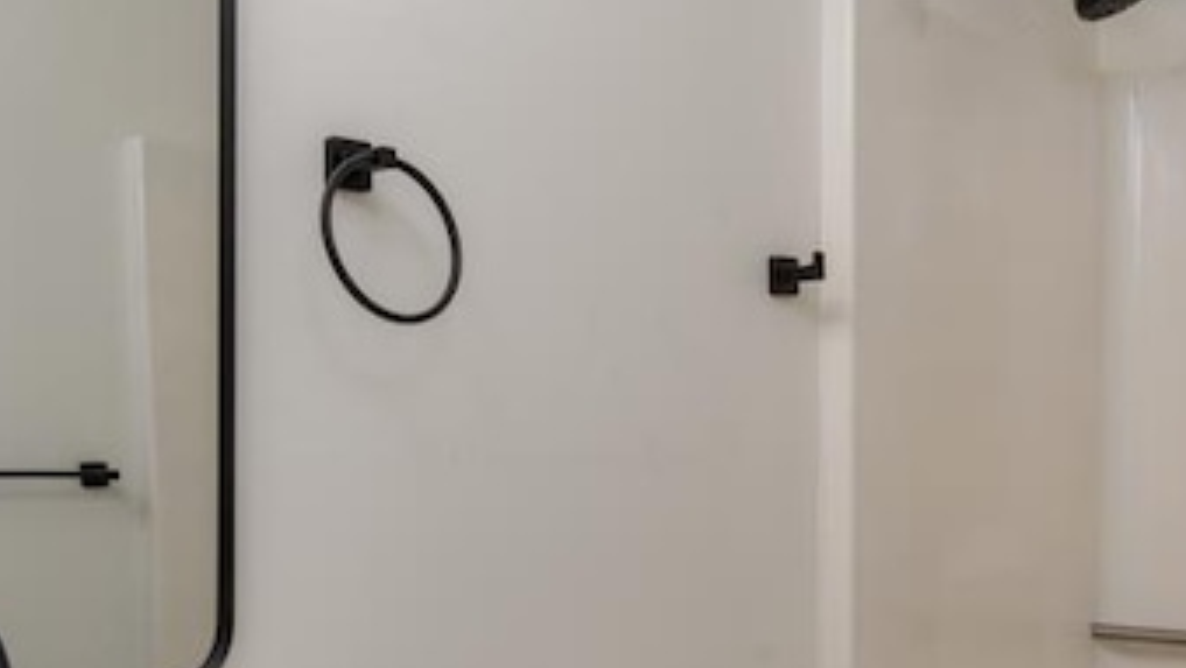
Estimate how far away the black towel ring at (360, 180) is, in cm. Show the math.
Edges: (390, 146), (390, 328)
True span ≈ 15.9 cm
Span in the image = 328 - 146 = 182 px
Focal length ≈ 1680 px
Distance = focal length · true span / span in the image = 1680 · 15.9 / 182 = 146.8 cm
